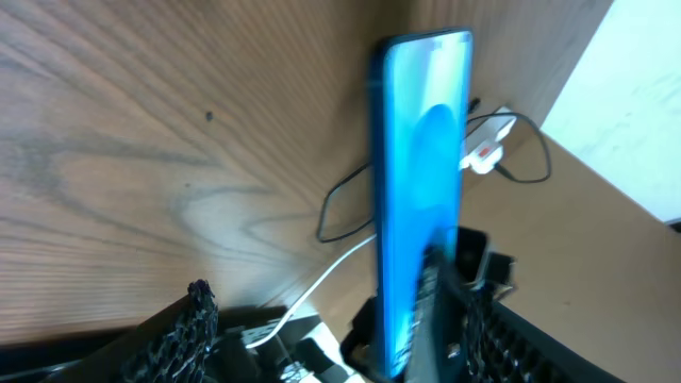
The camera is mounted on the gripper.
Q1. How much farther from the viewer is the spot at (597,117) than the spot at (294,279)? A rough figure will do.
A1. 17 centimetres

